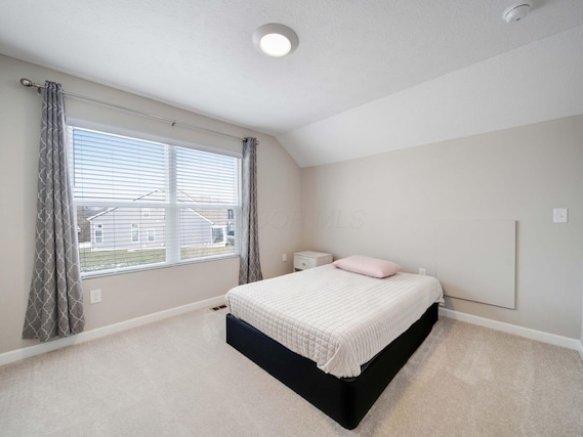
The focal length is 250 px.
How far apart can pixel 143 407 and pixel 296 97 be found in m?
2.83

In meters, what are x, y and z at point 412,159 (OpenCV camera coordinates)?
(1.49, -0.73, 3.02)

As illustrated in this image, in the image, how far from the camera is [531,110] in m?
2.16

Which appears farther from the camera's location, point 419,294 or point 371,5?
point 419,294

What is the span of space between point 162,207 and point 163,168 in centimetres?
45

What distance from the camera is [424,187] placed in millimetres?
2922

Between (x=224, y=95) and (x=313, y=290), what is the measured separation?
2.15 metres

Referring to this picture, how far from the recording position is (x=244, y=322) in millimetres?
2108

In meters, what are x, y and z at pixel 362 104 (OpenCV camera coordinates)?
(0.80, -1.28, 2.78)

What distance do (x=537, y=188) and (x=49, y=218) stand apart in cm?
428

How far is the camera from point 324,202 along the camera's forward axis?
398cm

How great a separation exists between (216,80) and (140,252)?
1.94 metres

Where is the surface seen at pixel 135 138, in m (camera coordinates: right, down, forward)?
(-1.64, -0.85, 2.70)

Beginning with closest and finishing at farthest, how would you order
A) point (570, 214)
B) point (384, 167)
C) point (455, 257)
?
point (570, 214)
point (455, 257)
point (384, 167)

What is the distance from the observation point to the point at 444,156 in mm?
2769

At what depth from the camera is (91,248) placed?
2465mm

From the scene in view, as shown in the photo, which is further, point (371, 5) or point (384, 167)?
point (384, 167)

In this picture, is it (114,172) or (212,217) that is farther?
(212,217)

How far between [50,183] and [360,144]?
3.23 m

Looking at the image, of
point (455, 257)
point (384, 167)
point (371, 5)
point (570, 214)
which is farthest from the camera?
point (384, 167)

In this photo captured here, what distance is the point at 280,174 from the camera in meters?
4.00

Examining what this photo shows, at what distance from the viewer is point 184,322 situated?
108 inches

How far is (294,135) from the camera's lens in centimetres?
372
